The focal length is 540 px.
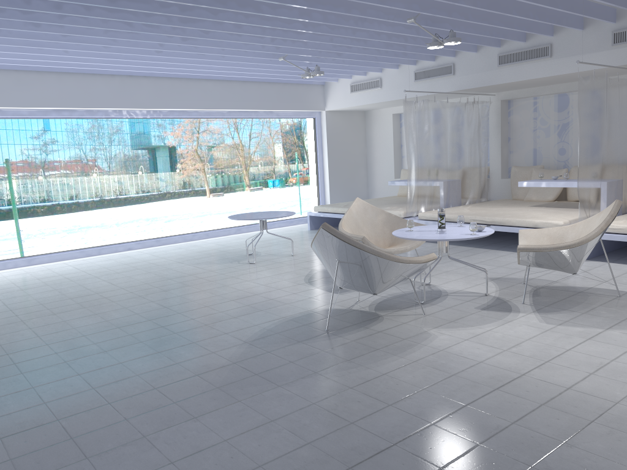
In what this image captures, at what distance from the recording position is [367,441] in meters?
2.31

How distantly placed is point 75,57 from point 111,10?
212 centimetres

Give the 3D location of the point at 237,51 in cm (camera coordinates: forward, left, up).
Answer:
(656, 92, 222)

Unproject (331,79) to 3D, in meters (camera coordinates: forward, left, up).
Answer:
(9.32, -0.31, 2.68)

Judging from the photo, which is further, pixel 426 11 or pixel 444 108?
pixel 444 108

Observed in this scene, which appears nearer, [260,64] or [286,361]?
[286,361]

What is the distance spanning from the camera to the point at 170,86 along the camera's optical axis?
26.0 feet

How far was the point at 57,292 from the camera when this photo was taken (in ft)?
17.9

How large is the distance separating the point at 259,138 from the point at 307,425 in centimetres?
909

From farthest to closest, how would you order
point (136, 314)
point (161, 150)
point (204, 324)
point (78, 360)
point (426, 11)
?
1. point (161, 150)
2. point (426, 11)
3. point (136, 314)
4. point (204, 324)
5. point (78, 360)

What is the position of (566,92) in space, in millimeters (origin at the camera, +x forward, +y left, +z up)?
(7442, -3461, 1959)

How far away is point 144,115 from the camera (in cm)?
786

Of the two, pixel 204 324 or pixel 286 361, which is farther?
pixel 204 324

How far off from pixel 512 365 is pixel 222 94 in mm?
6669

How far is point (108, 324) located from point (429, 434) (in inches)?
112

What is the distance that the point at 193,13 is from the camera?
15.4ft

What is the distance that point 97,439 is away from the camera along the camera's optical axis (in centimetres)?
246

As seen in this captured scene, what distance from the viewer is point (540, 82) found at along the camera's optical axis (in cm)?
712

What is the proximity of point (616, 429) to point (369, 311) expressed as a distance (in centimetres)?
209

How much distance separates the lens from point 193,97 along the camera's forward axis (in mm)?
8153

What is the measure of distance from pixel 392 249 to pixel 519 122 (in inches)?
170

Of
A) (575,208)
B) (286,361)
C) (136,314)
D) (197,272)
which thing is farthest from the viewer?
(575,208)

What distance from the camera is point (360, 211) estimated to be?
5.60 metres
